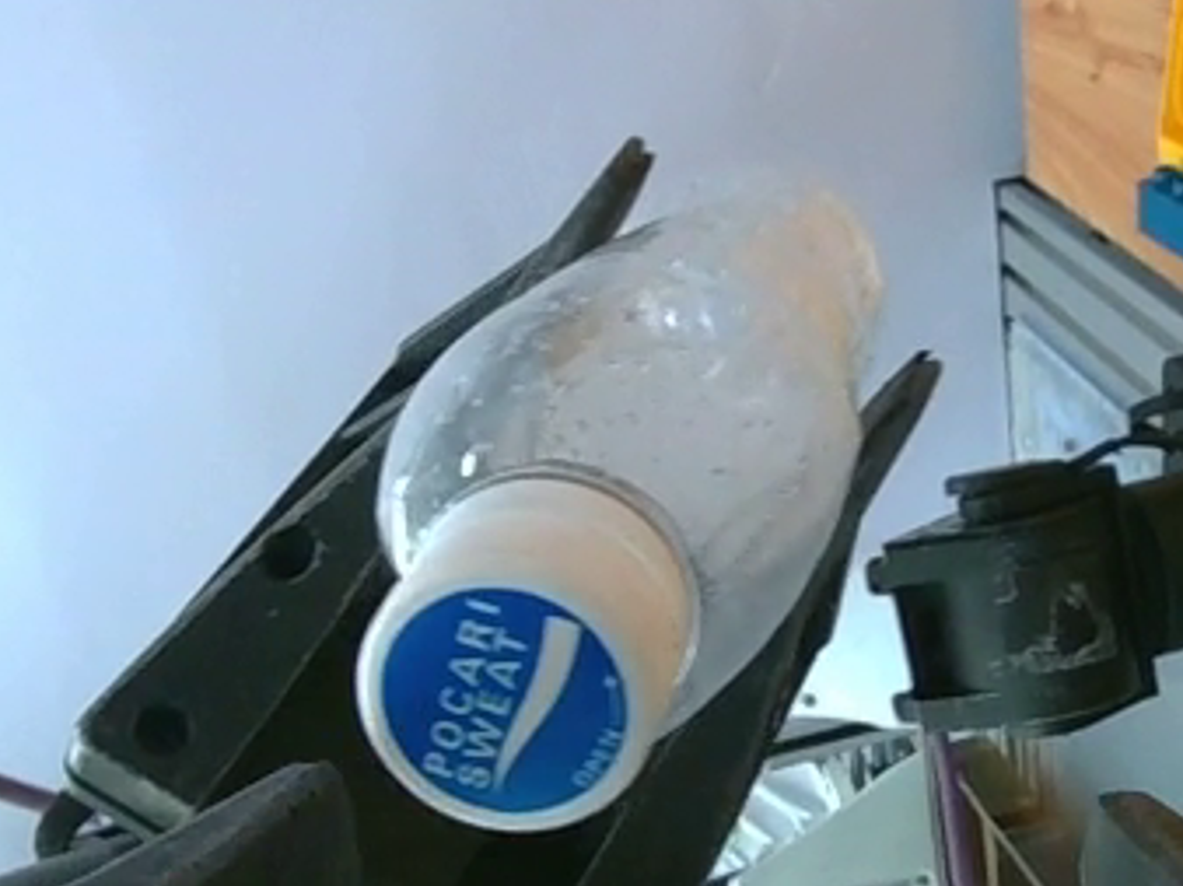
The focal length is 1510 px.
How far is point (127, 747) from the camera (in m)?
0.219
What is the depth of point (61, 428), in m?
0.730
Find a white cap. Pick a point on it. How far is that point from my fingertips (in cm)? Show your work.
Where the fingertips would meet: at (715, 794), depth ≈ 14.9 cm
White cap: at (526, 639), depth ≈ 14.2 cm
Forward = object depth − fingertip depth = 14.2 − 14.9 = -0.7 cm
Right of the fingertips ≈ -1.8 cm
Down from the fingertips ≈ -1.5 cm
Total distance = √(forward² + right² + down²) = √((-0.7)² + (-1.8)² + (-1.5)²) = 2.4 cm
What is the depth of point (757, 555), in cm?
18.5
